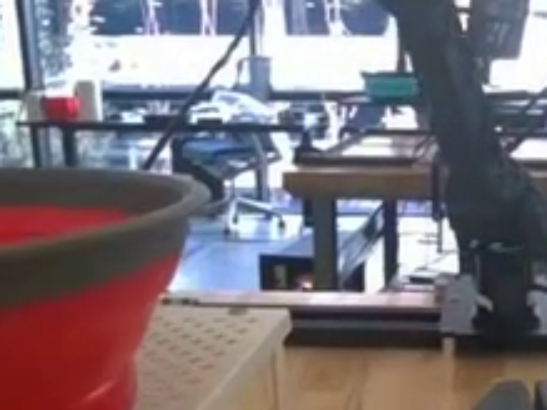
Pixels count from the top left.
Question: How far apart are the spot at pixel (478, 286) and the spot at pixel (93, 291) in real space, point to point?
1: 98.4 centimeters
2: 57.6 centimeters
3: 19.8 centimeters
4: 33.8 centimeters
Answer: 2

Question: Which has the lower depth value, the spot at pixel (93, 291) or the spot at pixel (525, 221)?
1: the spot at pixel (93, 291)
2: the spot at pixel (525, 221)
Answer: 1

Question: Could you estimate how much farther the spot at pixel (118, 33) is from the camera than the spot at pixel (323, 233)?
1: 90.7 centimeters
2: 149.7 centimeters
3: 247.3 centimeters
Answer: 3

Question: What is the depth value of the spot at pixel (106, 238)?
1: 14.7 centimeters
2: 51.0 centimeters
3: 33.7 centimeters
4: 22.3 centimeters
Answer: 4

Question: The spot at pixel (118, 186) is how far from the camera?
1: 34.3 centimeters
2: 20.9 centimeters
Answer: 1

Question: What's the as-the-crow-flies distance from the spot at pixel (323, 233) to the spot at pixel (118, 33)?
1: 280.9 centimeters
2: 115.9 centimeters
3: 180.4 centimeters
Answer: 1

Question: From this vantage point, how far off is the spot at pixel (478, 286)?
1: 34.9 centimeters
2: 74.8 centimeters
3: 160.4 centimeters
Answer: 2

